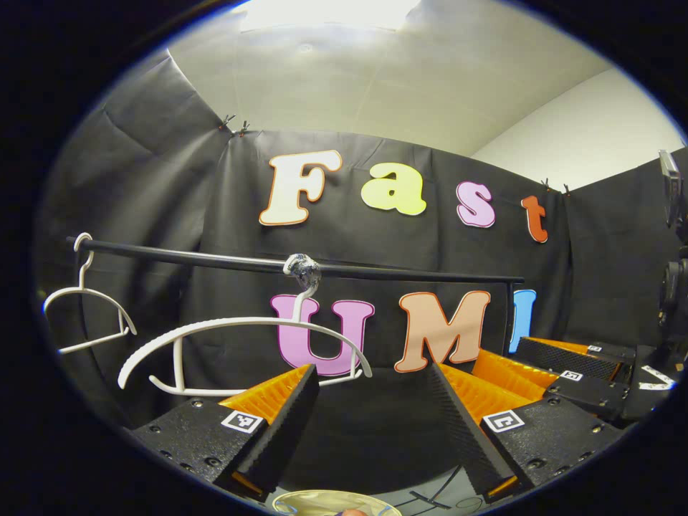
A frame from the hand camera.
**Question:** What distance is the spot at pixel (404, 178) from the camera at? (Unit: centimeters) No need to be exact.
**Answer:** 72 centimetres

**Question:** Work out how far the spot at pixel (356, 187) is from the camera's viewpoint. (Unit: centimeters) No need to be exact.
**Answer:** 71 centimetres

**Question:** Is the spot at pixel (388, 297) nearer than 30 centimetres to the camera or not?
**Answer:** no

